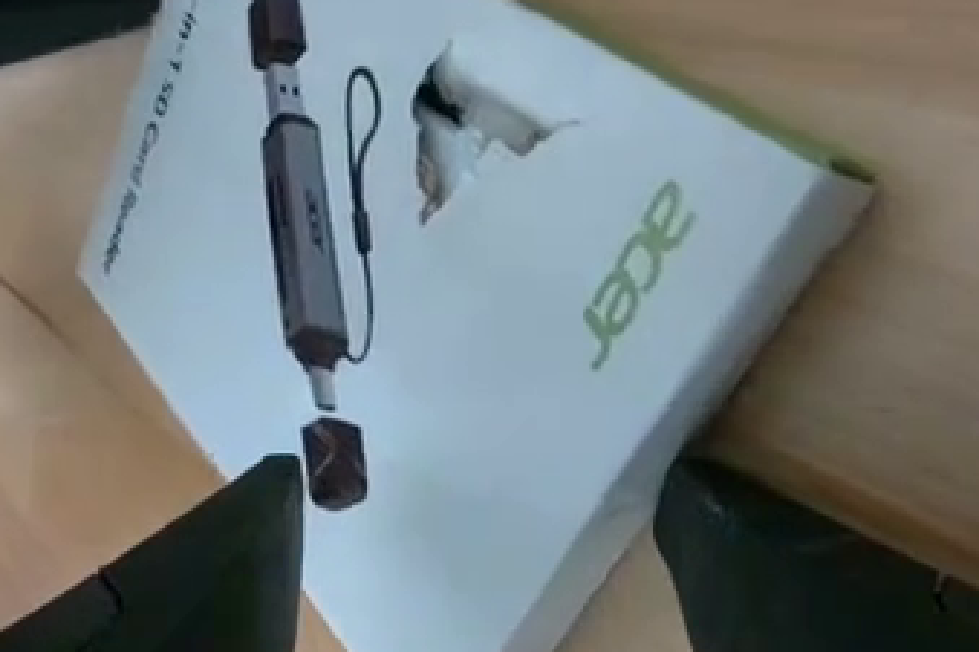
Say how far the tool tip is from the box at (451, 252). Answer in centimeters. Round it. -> 3 cm.
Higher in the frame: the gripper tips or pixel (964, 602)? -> The gripper tips.
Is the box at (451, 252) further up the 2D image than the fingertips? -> Yes.
